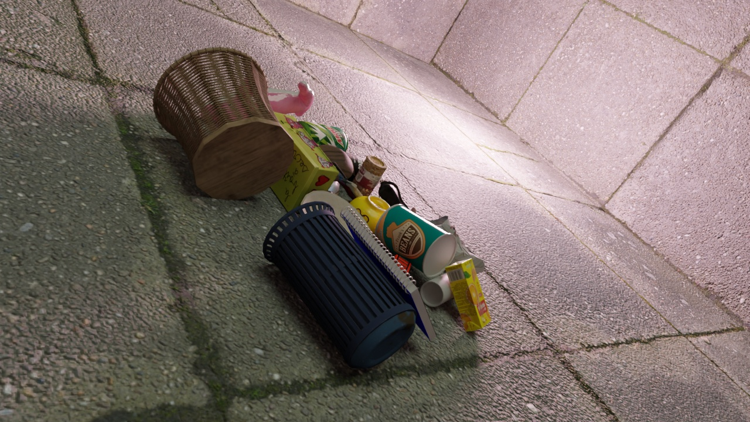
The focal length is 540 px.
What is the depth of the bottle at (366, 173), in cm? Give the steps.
Edges: (380, 159), (358, 189)
Physical size: about 9.1 cm
Size in pixels = sqrt((380 - 358)^2 + (189 - 159)^2) = 37 px
Distance = focal length * physical size / size in pixels = 540 * 9.1 / 37 = 132.8 cm
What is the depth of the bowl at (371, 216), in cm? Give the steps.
Edges: (350, 201), (374, 232)
Physical size: about 8.7 cm
Size in pixels = sqrt((374 - 350)^2 + (232 - 201)^2) = 39 px
Distance = focal length * physical size / size in pixels = 540 * 8.7 / 39 = 120.5 cm
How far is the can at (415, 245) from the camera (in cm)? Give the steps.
Edges: (381, 214), (450, 263)
Physical size: about 17.7 cm
Size in pixels = sqrt((450 - 381)^2 + (263 - 214)^2) = 85 px
Distance = focal length * physical size / size in pixels = 540 * 17.7 / 85 = 112.4 cm
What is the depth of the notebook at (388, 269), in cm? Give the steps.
Edges: (343, 208), (435, 333)
Physical size: about 26.2 cm
Size in pixels = sqrt((435 - 343)^2 + (333 - 208)^2) = 155 px
Distance = focal length * physical size / size in pixels = 540 * 26.2 / 155 = 91.3 cm
